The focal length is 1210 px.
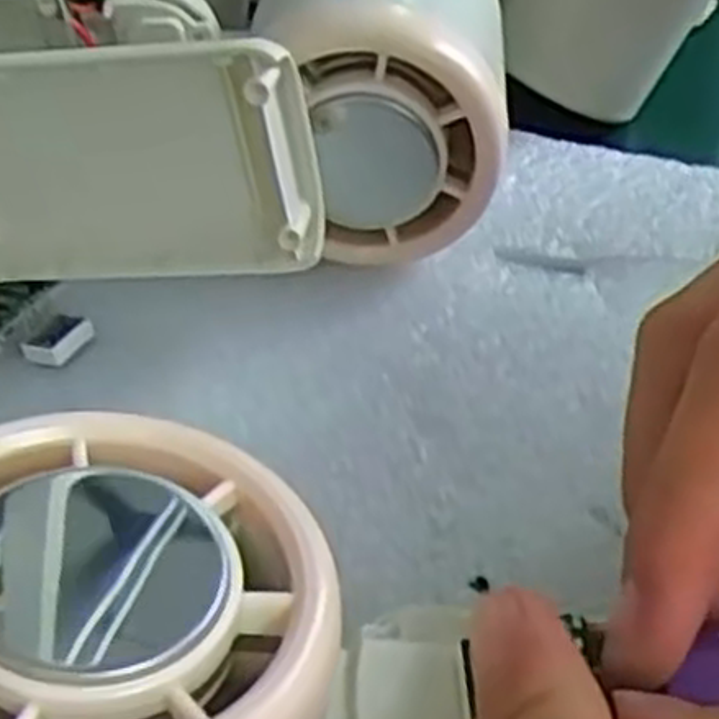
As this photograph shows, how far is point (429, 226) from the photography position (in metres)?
0.261

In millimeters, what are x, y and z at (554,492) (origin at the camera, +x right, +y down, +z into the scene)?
(36, 24, 220)

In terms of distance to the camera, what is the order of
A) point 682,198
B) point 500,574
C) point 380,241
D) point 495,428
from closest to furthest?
point 500,574 → point 495,428 → point 380,241 → point 682,198

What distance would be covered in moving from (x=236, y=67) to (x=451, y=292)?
0.240 feet

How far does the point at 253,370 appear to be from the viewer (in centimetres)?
24.4

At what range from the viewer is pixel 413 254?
26.6cm

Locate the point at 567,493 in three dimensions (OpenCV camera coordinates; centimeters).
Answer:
(3.8, 2.5, 22.0)

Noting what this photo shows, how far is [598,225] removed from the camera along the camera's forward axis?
11.18 inches

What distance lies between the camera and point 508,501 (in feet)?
0.715

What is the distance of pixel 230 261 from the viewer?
0.778 feet

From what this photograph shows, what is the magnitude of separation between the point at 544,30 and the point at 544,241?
64 millimetres

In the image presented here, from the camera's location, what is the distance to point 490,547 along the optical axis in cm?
21.0

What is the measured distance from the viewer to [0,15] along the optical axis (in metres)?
0.266

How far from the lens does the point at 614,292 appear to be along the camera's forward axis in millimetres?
269

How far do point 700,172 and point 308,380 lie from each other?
0.120 m

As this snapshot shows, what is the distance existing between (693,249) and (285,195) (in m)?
0.102

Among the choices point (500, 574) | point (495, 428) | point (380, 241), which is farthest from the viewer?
point (380, 241)

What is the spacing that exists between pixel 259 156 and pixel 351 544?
0.071 m

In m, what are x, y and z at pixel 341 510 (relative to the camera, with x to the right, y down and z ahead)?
(-0.003, 0.027, 0.217)

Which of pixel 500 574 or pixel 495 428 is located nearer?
pixel 500 574

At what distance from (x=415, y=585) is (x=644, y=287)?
102 millimetres

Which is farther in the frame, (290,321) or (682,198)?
(682,198)

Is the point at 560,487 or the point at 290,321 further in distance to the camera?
the point at 290,321
